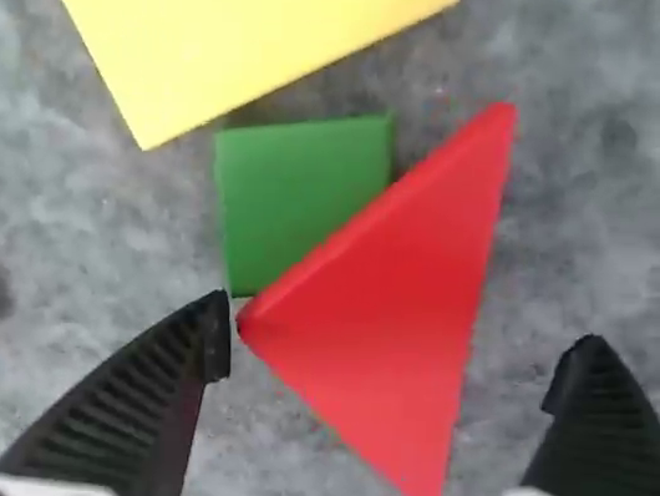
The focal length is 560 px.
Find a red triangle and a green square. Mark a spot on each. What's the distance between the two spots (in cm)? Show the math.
Red triangle: at (400, 322), depth ≈ 11.1 cm
Green square: at (300, 196), depth ≈ 11.6 cm
Gap across the image ≈ 3.1 cm
Depth gap = 11.6 - 11.1 = 0.5 cm
Distance = √(gap across the image² + depth gap²) = √(3.1² + 0.5²) = 3.1 cm
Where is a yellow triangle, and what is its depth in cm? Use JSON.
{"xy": [224, 11], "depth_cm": 10.8}
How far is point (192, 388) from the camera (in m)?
0.104
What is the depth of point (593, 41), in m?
0.113
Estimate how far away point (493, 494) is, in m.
0.137
